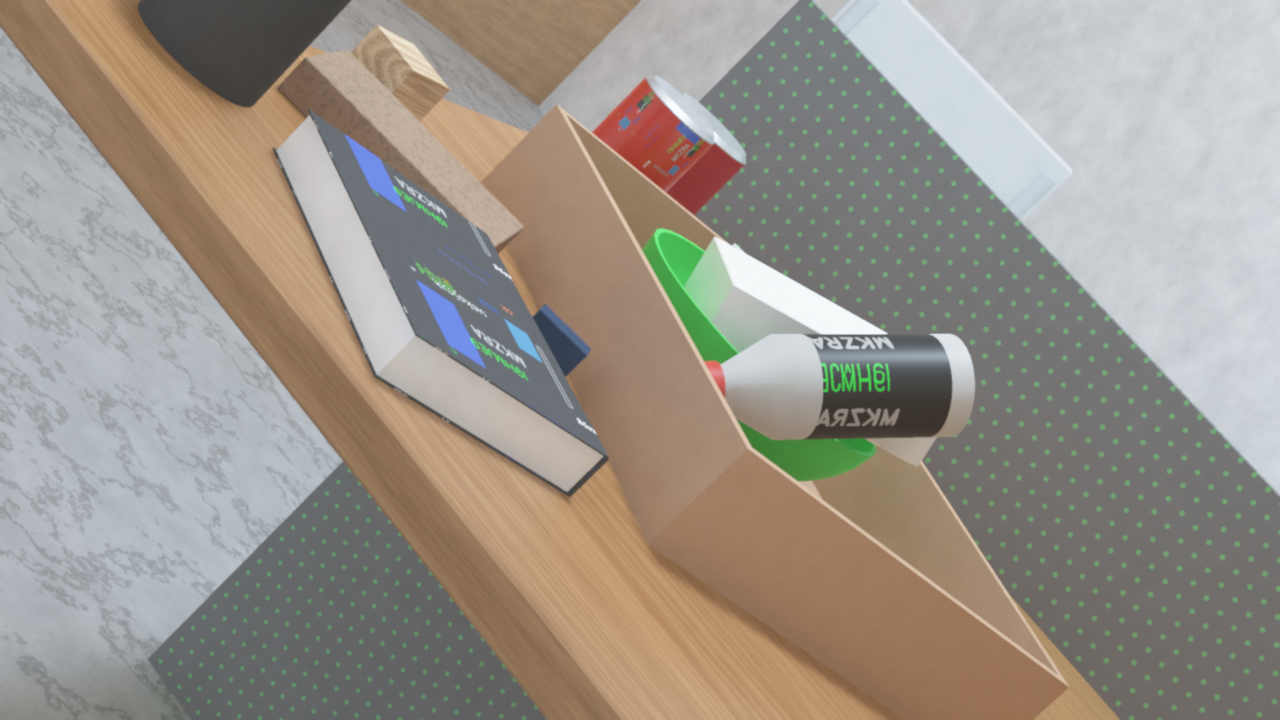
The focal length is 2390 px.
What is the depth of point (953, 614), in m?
1.358
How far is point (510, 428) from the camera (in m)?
1.183
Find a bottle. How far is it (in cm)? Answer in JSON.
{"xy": [850, 386], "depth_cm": 136.8}
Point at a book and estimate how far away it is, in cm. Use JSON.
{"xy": [437, 307], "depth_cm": 118.3}
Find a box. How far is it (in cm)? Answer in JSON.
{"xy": [394, 137], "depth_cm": 139.1}
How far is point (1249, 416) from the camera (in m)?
3.934
